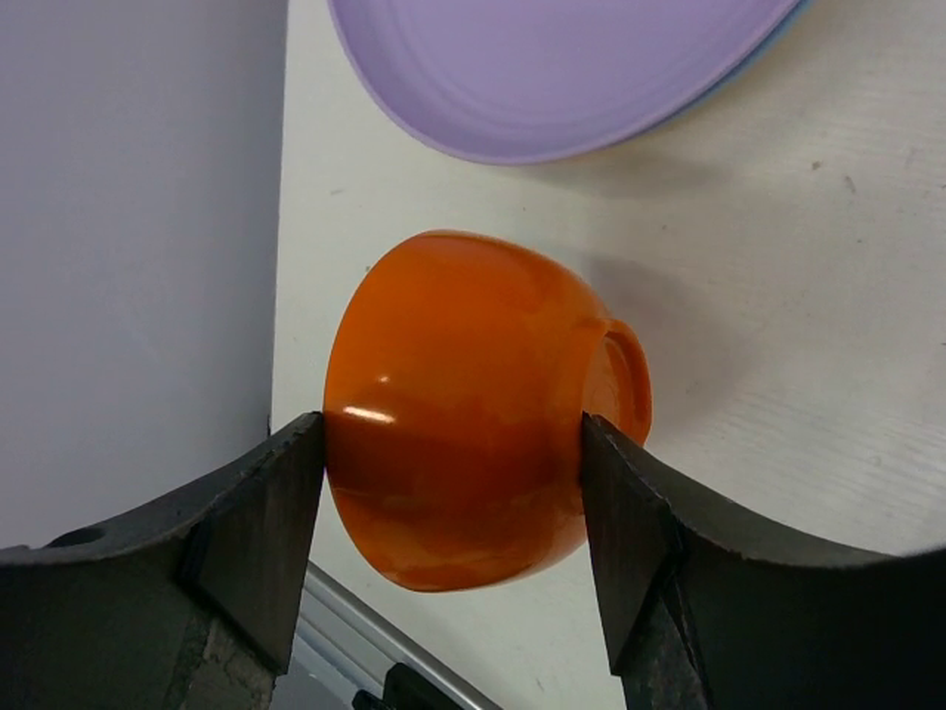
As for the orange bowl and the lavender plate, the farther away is the lavender plate.
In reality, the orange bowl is 0.073 meters wide.
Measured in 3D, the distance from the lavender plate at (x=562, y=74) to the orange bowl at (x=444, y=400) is 0.128 meters.
